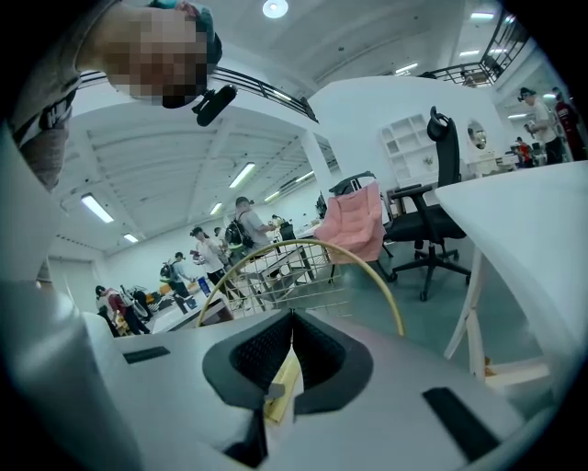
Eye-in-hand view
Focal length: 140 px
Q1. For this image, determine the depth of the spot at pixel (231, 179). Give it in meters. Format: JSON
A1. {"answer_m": 3.64}

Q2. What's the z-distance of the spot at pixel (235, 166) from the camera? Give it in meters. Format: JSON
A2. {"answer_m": 2.52}

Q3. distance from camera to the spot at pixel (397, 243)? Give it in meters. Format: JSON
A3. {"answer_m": 1.62}

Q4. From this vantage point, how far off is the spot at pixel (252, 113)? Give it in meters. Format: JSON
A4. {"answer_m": 1.46}

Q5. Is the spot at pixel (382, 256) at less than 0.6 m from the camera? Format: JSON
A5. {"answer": false}

